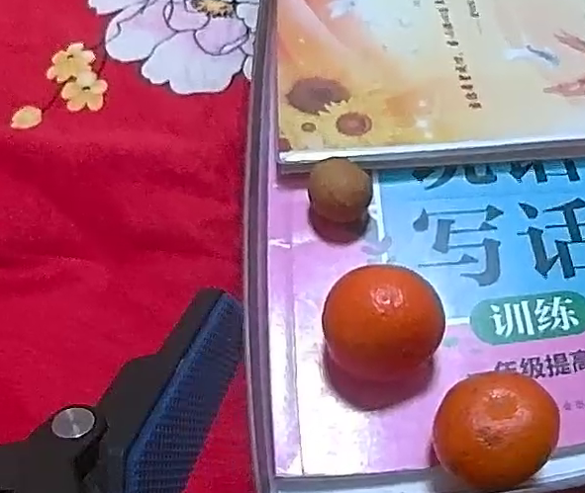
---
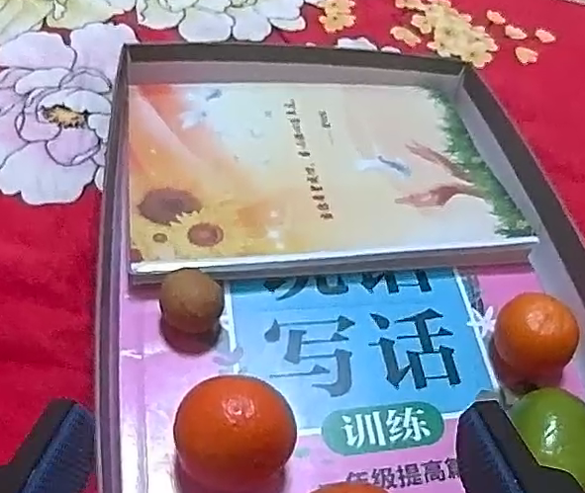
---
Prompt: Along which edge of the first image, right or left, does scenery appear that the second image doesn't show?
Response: left

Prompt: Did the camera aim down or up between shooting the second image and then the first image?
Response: down

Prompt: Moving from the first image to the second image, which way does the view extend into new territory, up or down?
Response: up

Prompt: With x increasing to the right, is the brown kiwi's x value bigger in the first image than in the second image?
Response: yes

